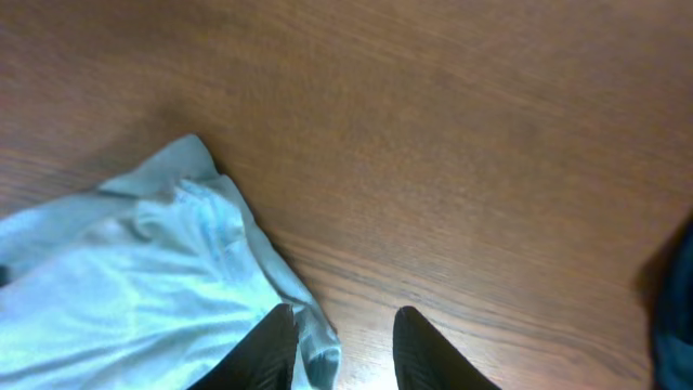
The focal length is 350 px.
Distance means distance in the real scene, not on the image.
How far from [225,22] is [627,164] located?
324 millimetres

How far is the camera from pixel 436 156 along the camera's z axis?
0.258 m

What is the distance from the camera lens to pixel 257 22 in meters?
0.238

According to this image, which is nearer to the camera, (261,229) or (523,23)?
(261,229)

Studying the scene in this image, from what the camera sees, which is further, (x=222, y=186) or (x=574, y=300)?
(x=574, y=300)

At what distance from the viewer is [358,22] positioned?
0.247 metres

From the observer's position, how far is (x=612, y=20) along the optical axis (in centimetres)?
27.4

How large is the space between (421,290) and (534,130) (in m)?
0.149

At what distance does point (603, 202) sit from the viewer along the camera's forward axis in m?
0.278

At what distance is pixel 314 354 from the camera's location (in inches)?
9.43

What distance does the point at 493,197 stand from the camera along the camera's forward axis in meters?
0.265

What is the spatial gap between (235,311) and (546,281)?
9.18 inches

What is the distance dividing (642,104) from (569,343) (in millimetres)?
201

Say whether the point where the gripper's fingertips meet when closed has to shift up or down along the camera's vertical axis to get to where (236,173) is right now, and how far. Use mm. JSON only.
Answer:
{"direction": "up", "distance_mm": 49}

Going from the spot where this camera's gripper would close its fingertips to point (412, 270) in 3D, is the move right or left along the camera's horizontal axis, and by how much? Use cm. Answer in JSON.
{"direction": "right", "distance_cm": 5.1}

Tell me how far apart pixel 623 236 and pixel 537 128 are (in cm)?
11.5

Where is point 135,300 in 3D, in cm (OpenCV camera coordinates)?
(-12.5, 6.4, 21.0)

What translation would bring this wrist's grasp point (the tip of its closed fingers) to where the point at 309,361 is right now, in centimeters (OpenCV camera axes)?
(-2.3, 8.0, 14.5)

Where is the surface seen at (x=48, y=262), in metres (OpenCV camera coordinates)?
(-0.175, 0.040, 0.206)

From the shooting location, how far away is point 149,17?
0.229m

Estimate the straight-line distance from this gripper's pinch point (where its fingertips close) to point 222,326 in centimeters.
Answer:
15.9

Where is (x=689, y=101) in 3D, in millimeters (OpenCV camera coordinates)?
(283, -76, 286)

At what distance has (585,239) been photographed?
27.7cm

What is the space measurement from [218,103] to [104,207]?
0.098 m

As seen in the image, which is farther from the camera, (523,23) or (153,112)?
(523,23)
